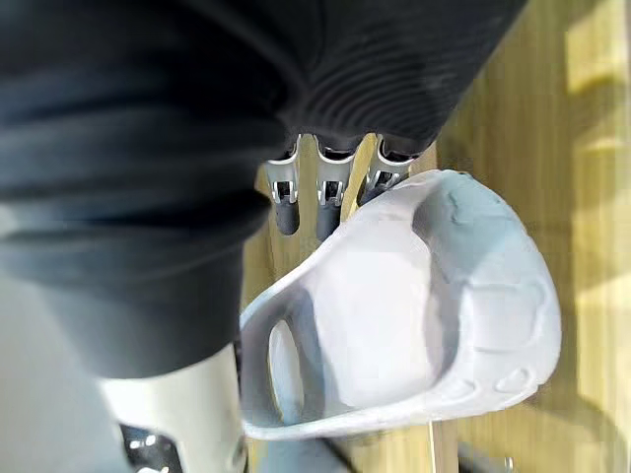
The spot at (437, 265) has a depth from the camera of 5 inches.
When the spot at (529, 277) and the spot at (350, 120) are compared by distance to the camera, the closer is the spot at (350, 120).
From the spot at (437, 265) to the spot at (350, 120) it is 3 inches.
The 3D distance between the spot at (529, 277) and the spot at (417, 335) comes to 2 inches.
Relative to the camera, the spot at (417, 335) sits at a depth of 5 inches.
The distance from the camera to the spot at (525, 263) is 4 inches.
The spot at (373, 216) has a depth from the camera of 5 inches.
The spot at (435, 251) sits 5 inches from the camera.
